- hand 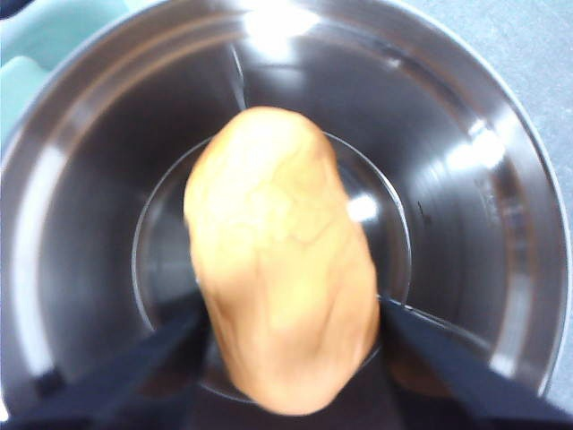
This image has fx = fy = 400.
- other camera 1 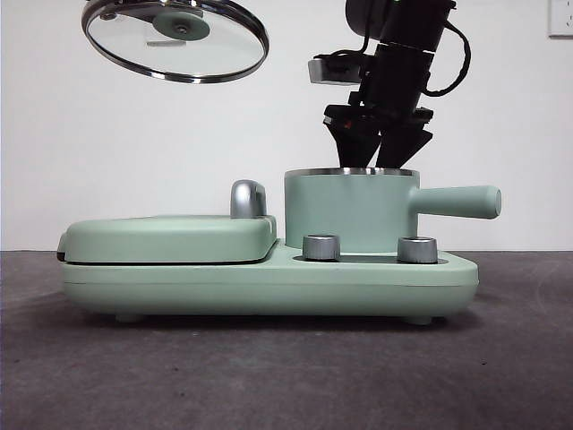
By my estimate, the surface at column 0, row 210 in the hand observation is 0.102 meters from the camera.
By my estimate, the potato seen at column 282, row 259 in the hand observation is 0.093 meters from the camera.
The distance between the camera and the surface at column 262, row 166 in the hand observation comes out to 0.098 meters.
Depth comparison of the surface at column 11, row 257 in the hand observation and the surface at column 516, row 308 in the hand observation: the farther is the surface at column 516, row 308 in the hand observation.
